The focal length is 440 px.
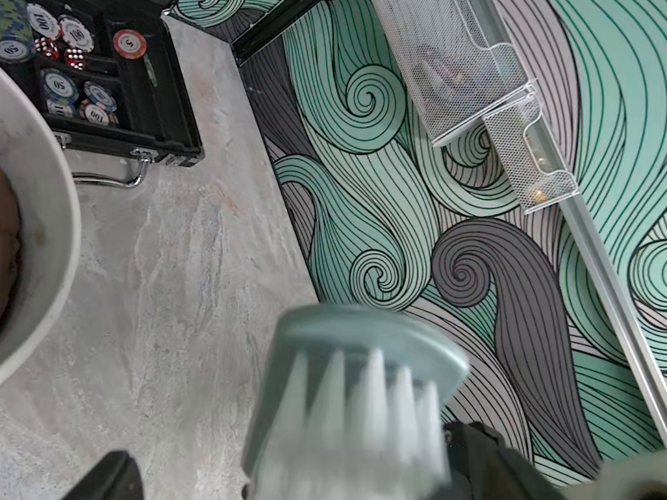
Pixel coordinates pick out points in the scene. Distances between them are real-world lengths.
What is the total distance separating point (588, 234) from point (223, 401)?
1.745ft

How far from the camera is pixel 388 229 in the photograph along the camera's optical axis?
796 millimetres

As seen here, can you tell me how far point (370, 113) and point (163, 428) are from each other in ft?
1.886

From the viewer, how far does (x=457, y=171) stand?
73.1 cm

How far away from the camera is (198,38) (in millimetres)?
718

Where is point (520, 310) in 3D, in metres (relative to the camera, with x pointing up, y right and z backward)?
(-0.089, 0.296, -0.720)

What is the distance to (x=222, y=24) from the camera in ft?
2.618

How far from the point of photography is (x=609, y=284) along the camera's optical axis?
633 mm

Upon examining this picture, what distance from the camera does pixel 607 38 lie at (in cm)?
61.8

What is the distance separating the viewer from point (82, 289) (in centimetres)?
41.7

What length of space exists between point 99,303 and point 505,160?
54.6 centimetres

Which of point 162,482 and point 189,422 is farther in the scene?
point 189,422

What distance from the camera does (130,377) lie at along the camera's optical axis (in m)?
0.433

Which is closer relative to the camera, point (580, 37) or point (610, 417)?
point (580, 37)

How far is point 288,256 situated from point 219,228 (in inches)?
6.09

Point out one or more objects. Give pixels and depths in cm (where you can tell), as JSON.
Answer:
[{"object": "ceramic pot", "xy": [48, 232], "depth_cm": 25.0}, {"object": "pale teal brush", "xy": [351, 386]}]

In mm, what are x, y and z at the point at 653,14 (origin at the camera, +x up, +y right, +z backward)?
(300, 430, -594)

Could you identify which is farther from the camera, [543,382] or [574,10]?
[543,382]
